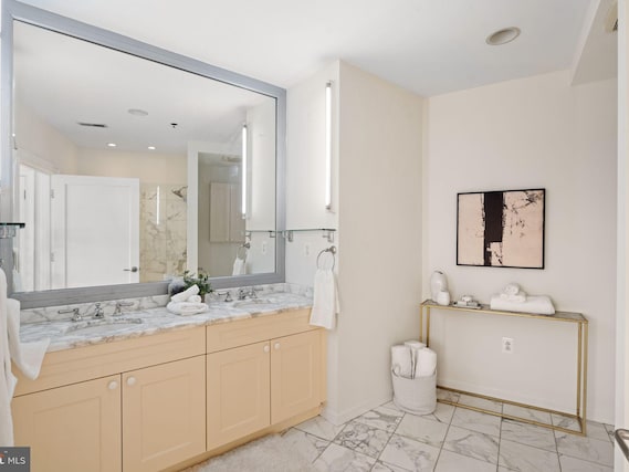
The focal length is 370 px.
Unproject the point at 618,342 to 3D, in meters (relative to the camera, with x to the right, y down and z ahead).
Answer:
(0.86, 0.30, 1.06)

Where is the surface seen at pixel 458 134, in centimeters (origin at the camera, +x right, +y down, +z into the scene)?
(126, -89, 325)

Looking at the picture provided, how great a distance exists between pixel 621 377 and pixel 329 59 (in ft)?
7.88

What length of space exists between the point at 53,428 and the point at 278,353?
4.06ft

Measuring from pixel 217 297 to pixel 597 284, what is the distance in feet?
9.08

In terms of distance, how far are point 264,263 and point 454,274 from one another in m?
1.67

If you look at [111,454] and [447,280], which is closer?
[111,454]

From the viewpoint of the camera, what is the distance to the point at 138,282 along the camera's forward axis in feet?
7.79

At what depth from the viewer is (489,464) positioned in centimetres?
218

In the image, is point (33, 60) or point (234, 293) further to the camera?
point (234, 293)

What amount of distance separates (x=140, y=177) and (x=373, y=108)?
1783 mm

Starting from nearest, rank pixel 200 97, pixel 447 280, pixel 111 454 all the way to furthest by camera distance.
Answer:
pixel 111 454, pixel 200 97, pixel 447 280

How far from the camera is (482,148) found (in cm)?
314

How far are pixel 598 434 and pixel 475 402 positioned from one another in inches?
30.6

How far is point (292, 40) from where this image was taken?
2355 mm

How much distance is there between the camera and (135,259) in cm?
237

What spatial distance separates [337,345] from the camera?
8.65ft

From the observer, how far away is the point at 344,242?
2.67m

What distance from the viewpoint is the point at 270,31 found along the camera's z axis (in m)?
2.25

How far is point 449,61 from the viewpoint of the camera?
8.75ft

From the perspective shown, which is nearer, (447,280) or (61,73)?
(61,73)

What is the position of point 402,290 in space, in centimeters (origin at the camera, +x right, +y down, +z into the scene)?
(76, 47, 318)

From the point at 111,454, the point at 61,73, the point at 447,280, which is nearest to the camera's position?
the point at 111,454
